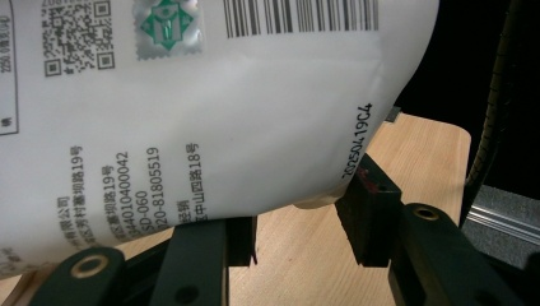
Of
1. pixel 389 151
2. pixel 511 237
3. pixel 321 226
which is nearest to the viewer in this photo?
pixel 321 226

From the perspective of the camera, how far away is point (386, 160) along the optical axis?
11.28 inches

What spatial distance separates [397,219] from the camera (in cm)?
7.0

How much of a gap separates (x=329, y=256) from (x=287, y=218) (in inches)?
1.79

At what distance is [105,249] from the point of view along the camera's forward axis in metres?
0.054

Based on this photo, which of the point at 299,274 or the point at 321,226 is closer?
the point at 299,274

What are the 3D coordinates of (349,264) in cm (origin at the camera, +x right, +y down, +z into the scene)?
(5.5, 7.7, 19.0)

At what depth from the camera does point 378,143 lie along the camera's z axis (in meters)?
0.312

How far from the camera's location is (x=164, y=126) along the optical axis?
53 mm

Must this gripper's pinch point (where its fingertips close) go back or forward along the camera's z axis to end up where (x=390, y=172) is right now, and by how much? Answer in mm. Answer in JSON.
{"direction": "forward", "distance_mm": 156}

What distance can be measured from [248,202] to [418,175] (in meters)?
0.252

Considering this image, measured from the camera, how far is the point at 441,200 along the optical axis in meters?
0.237

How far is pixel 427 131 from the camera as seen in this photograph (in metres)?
0.328

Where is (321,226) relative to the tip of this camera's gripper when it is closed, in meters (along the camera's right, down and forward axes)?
(0.031, 0.050, 0.105)

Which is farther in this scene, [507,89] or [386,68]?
[507,89]

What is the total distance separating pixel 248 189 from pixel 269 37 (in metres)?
0.031

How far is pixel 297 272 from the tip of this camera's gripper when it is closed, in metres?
0.104

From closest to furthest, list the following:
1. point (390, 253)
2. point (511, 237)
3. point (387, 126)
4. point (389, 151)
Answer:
point (390, 253)
point (389, 151)
point (387, 126)
point (511, 237)

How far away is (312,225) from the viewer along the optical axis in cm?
22.0

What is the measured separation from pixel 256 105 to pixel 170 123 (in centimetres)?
1.7

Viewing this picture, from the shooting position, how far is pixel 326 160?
0.061 meters

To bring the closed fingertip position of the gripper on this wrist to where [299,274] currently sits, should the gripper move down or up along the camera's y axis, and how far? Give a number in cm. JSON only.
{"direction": "down", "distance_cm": 7.4}

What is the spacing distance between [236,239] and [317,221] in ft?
0.537

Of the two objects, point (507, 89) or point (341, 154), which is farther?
point (507, 89)

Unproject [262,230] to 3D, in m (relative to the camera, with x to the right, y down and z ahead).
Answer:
(-0.006, 0.060, 0.216)

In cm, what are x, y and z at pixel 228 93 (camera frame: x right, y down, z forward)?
(-0.8, -1.2, 5.3)

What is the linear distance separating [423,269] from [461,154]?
0.957ft
